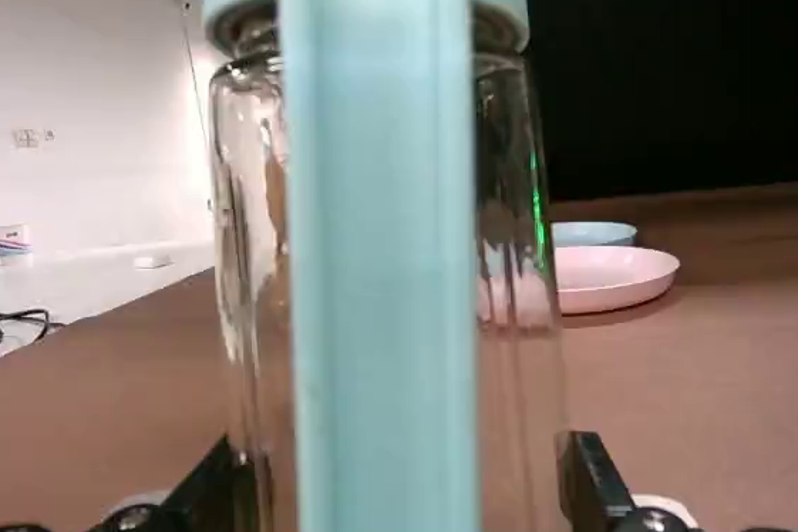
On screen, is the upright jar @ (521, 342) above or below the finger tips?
above
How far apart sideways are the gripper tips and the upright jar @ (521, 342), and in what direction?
right: 2.6 centimetres
